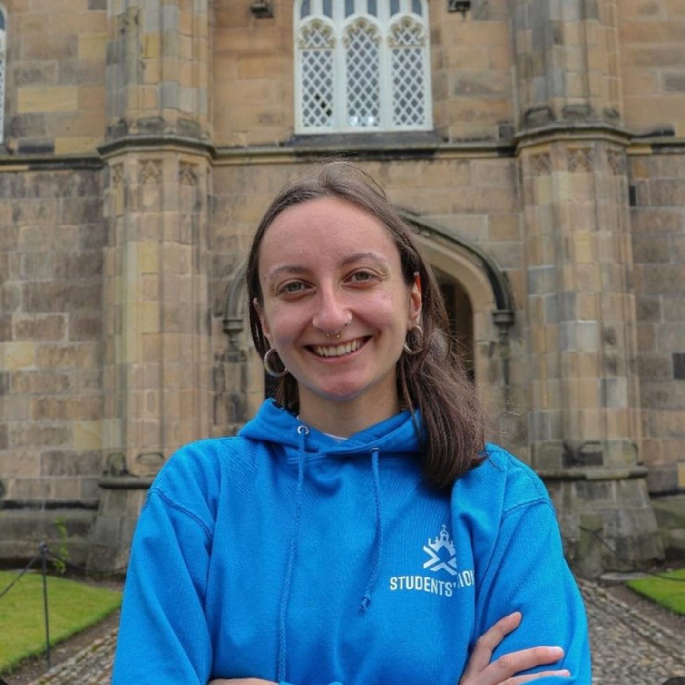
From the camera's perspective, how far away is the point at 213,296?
10703mm

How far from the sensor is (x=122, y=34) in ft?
34.7

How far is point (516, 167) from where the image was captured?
10812 mm

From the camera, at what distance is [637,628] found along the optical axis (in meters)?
7.29

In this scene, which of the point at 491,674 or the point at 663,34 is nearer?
the point at 491,674

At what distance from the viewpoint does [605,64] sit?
34.4 feet

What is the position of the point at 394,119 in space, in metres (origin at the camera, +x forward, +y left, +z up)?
(11.29, -0.67, 2.89)

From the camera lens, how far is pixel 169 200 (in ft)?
33.6

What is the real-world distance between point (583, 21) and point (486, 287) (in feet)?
10.9

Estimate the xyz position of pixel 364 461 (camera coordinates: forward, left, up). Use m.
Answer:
(1.63, -0.04, -0.22)

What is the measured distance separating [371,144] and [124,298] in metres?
3.56

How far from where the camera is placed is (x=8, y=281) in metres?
11.0

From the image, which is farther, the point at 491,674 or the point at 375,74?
the point at 375,74

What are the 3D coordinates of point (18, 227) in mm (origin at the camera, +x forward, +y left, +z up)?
(11031, 4088, 1451)

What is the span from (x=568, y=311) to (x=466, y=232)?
1693 mm

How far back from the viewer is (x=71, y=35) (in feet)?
37.2

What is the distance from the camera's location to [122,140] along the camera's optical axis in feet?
33.6

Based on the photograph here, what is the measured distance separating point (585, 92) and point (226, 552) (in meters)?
9.86

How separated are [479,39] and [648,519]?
6.25 metres

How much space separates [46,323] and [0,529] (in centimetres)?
257

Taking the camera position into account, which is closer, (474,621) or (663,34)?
(474,621)
